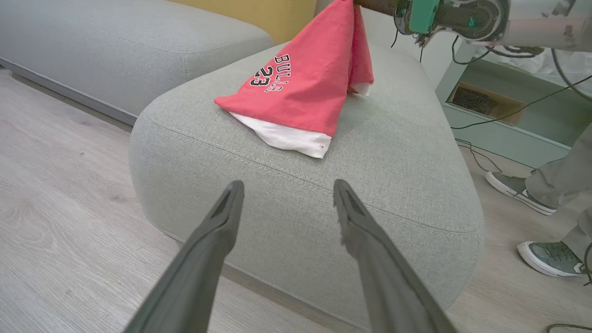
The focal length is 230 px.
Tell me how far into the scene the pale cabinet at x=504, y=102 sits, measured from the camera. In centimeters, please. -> 116 centimeters
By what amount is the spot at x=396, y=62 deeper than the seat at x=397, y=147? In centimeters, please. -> 48 centimeters
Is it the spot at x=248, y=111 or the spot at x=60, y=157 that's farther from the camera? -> the spot at x=60, y=157
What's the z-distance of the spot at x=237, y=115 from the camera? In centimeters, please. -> 31 centimeters
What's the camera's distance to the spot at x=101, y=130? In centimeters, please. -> 79 centimeters
